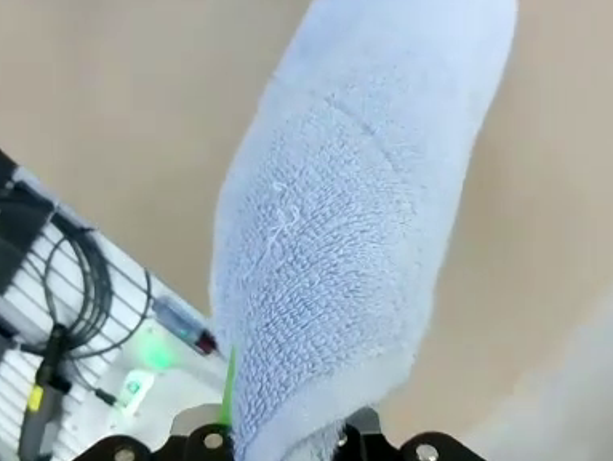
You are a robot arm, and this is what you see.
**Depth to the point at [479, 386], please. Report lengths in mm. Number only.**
524

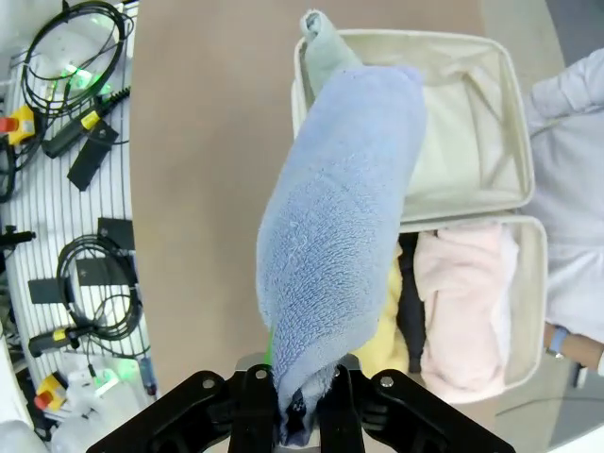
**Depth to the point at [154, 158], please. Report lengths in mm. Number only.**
483

